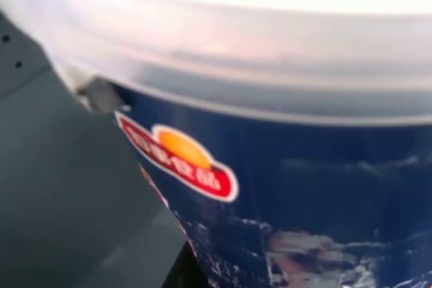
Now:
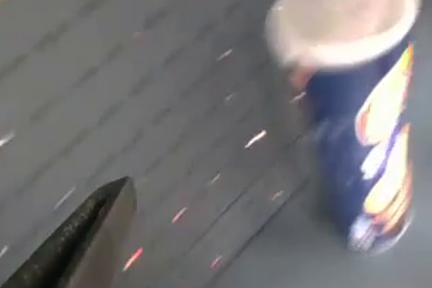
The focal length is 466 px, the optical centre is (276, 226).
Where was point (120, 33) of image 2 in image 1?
out of view
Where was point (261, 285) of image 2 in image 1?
[34, 113]
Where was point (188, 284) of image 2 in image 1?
out of view
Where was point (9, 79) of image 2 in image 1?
out of view
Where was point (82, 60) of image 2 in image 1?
out of view
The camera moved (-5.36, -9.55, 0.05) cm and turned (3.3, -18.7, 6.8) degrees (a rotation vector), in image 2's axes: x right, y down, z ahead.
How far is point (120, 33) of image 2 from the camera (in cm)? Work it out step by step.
In image 1: out of view, so can't triangulate
Estimated depth ≈ 22.5 cm
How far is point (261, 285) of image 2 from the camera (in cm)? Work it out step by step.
In image 1: (34, 113)
Lens distortion: small
With the camera's turn undone = (34, 113) rotated by (-3.3, 18.7, -6.8) degrees = (197, 169)
Parallax in y = 169 − 285 = -116 px
Pixels from centre = 169 − 226 = -57 px
Depth = (focal length × move down − pixels from centre × move ahead) / parallax = (466 × (-9.55) − (-57) × 0.05) / (-116) = (-4450.3 − (-2.85)) / (-116) = -4447.45 / (-116) = 38.3 cm
